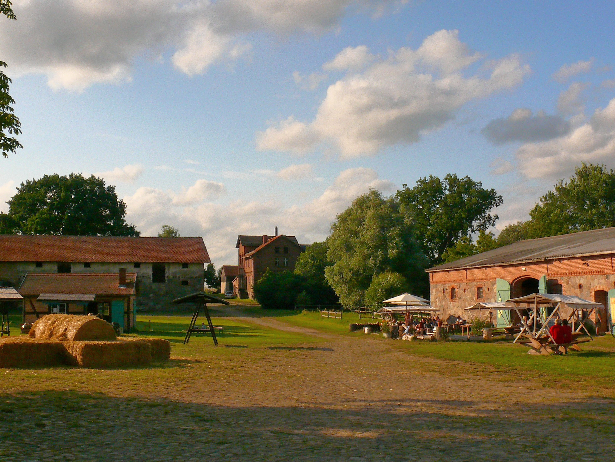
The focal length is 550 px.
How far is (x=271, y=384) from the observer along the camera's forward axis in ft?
39.0

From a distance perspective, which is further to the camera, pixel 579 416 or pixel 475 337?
pixel 475 337

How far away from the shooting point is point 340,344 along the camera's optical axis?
2299 centimetres

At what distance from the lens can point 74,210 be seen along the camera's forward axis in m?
59.4

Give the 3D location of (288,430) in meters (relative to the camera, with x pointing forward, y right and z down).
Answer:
(7.66, -0.26, 2.77)

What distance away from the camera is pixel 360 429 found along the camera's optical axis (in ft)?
25.4

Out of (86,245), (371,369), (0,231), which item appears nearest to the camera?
(371,369)

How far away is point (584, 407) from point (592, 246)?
19.6 meters

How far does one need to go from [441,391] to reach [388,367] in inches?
161

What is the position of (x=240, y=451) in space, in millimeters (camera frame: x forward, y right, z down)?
(6599, -802, 2635)

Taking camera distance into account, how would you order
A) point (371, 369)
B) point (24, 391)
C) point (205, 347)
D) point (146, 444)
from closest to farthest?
point (146, 444) → point (24, 391) → point (371, 369) → point (205, 347)

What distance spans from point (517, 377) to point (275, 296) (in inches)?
1742

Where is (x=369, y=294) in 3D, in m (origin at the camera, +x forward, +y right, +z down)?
(43.34, 4.90, 5.01)

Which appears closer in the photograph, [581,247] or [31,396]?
[31,396]

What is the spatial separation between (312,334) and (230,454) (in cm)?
2392

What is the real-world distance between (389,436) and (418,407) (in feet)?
6.91

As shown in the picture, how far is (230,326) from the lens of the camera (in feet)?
116

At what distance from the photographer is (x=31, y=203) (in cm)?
5869

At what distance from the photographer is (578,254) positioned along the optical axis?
1016 inches

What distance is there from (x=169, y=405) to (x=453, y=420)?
464 cm

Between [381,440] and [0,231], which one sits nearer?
[381,440]

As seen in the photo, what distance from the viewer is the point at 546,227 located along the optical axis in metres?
59.2

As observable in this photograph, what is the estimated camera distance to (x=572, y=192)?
193ft
